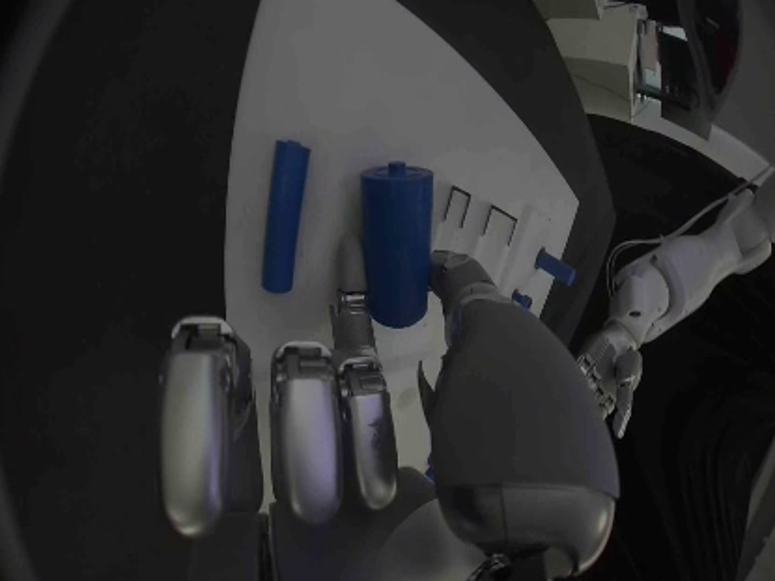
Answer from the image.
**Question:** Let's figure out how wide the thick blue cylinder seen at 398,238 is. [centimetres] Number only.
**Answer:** 3.3

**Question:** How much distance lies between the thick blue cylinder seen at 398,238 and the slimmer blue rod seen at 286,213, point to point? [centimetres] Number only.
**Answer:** 4.9

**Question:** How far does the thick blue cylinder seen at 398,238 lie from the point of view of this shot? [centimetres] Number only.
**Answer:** 10.9

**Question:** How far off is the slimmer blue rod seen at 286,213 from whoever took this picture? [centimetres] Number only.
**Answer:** 9.2

